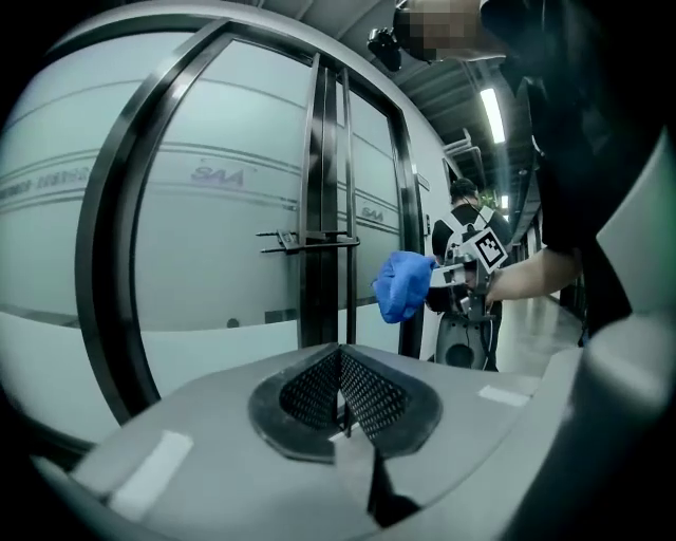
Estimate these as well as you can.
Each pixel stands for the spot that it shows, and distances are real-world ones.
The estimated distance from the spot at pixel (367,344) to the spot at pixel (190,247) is 959 millimeters.
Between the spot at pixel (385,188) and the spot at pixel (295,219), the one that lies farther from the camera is the spot at pixel (385,188).
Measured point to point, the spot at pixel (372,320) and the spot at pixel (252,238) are 759 millimeters apart.
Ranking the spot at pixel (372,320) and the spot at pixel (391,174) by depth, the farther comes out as the spot at pixel (391,174).
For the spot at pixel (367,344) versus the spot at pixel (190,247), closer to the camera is the spot at pixel (190,247).
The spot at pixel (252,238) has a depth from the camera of 533 millimeters.
